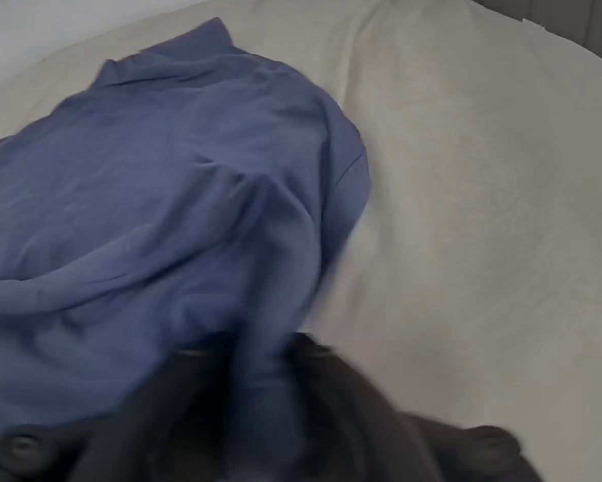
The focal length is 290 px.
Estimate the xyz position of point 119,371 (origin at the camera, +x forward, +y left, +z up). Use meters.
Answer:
(0.101, 0.075, -0.059)

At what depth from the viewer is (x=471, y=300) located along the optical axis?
0.121 m

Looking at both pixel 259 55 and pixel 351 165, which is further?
pixel 259 55

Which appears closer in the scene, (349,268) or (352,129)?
(349,268)

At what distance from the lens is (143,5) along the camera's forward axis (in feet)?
1.958

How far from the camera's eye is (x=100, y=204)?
150 mm

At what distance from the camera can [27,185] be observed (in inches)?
6.59

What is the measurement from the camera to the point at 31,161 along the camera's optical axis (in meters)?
0.183

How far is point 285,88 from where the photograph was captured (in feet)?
0.671

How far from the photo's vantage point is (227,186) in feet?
0.450

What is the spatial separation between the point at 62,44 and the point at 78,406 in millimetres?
1112

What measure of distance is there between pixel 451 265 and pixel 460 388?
0.187ft

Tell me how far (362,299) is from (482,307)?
59mm

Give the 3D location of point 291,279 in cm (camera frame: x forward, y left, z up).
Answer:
(11.8, 0.4, -1.6)

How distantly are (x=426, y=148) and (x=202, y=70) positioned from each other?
0.678ft

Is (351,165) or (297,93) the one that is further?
(297,93)

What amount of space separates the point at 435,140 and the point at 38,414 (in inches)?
10.96

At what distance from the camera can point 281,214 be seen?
0.131 m

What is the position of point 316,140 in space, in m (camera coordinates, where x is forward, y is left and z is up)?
(0.166, -0.010, 0.059)

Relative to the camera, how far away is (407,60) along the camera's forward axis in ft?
0.778

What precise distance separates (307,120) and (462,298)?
140 mm

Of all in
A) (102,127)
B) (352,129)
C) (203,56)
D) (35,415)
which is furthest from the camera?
(203,56)

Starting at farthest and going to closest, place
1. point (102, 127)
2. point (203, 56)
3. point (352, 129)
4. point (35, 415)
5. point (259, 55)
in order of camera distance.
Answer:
point (259, 55), point (203, 56), point (102, 127), point (352, 129), point (35, 415)
